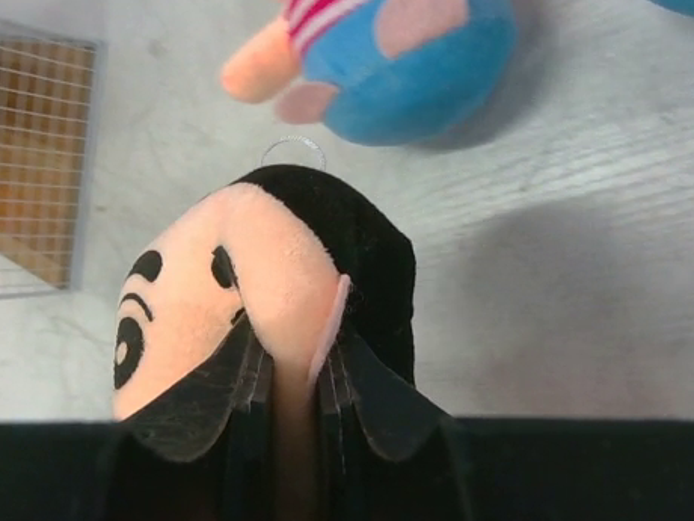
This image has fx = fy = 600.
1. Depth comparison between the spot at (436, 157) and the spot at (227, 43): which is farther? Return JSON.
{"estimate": "spot at (227, 43)"}
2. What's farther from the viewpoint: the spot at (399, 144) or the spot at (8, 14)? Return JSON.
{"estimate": "spot at (8, 14)"}
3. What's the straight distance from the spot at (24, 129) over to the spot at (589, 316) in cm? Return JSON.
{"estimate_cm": 46.0}
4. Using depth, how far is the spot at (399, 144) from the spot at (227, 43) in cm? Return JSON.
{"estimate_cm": 16.2}
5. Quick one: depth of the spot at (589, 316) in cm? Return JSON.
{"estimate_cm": 23.9}
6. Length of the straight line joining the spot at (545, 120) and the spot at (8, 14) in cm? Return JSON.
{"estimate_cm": 50.5}
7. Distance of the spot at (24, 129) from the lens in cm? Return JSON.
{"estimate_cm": 48.1}
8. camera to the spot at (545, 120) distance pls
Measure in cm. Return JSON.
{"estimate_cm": 24.4}
